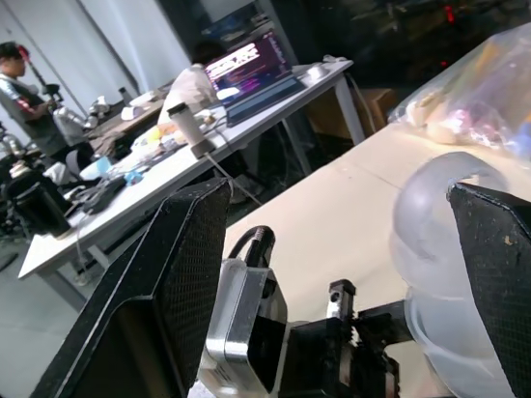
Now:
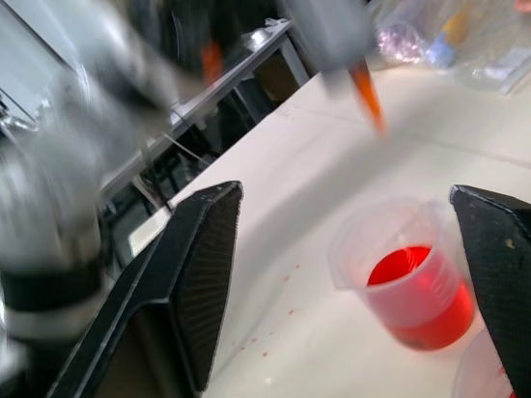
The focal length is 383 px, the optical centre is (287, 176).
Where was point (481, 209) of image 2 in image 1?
on the gripper
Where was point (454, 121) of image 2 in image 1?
out of view
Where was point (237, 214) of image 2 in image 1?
on the gripper
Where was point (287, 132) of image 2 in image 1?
[343, 192]
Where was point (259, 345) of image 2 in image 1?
out of view
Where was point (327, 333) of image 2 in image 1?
out of view
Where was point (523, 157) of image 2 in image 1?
out of view
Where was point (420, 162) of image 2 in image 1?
hidden
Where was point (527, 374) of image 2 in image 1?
on the gripper
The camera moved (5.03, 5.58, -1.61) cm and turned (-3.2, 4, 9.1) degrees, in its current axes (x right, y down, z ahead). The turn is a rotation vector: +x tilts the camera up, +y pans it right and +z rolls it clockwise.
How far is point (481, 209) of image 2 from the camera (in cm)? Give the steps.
Match in image 1: it moves with the camera, so can't triangulate
Depth: about 8.4 cm
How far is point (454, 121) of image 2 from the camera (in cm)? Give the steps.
Match in image 1: out of view, so can't triangulate
Depth: about 43.8 cm
